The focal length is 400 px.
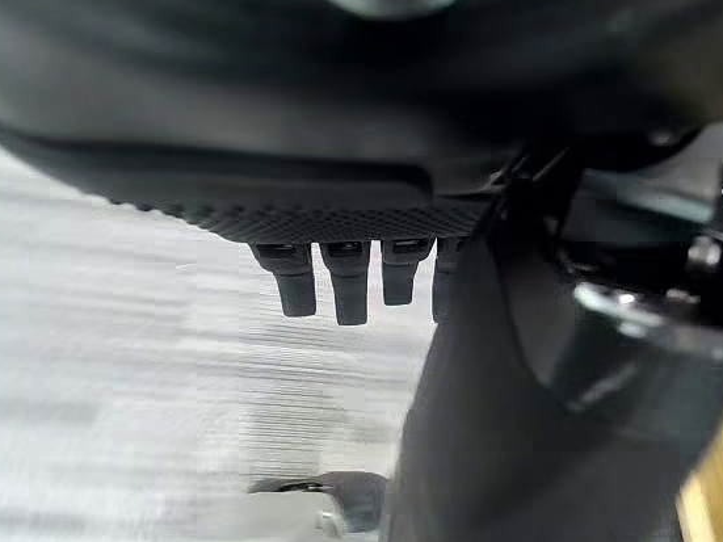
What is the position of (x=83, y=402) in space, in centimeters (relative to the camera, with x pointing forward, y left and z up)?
(54.0, 36.3, -17.2)

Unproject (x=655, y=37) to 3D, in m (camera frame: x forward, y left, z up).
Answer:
(0.044, -0.033, 0.027)

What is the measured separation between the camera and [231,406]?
0.56 metres

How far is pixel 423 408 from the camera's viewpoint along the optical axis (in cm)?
8.0

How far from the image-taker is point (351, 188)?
0.07 m

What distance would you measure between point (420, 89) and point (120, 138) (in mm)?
43

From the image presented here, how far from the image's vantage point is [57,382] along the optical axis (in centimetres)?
54.5

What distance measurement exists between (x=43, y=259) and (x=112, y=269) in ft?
0.31

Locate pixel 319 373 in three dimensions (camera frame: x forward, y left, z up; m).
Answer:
(0.579, 0.060, -0.149)

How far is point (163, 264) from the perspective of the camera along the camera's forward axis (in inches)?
24.34

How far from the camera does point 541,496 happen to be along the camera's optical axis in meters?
0.06

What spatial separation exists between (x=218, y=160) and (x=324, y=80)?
0.073 ft

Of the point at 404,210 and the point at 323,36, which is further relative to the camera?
the point at 404,210

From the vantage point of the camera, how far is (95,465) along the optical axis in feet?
1.69

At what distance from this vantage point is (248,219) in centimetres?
8.3

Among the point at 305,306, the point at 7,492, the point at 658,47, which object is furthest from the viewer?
the point at 7,492

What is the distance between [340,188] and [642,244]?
0.05 meters

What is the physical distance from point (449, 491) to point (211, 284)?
59.2 centimetres

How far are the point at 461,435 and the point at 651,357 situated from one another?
0.03 metres

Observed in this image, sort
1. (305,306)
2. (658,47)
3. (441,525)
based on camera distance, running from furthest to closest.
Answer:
(305,306) > (441,525) > (658,47)

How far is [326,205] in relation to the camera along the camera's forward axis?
3.03 inches

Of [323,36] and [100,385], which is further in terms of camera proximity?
[100,385]
